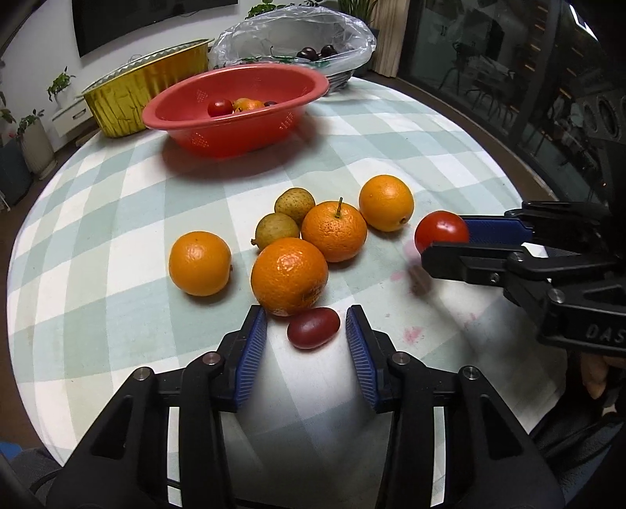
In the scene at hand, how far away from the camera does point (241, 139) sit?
182 mm

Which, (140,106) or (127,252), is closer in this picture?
(127,252)

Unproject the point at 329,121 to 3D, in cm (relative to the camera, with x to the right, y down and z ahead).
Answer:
(2.8, -15.2, 25.5)

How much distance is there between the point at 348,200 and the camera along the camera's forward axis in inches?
7.07

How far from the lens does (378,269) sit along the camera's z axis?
0.147 m

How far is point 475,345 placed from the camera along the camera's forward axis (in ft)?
0.380

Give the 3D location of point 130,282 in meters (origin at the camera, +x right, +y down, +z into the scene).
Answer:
(-0.119, 0.021, 0.132)

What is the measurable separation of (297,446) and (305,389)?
32 millimetres

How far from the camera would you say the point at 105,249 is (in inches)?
5.73

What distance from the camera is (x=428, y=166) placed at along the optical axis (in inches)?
8.50

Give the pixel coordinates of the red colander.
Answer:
(234, 113)

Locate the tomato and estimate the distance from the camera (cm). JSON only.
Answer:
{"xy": [441, 231], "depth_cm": 10.9}

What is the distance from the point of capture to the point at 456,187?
7.93 inches

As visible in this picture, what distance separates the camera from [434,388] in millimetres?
63

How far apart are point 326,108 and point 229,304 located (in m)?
0.274

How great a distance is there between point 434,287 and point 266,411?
0.407ft

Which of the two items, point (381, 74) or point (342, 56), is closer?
point (342, 56)

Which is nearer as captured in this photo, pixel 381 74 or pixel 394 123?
pixel 394 123

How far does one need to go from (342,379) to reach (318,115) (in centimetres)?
27.9
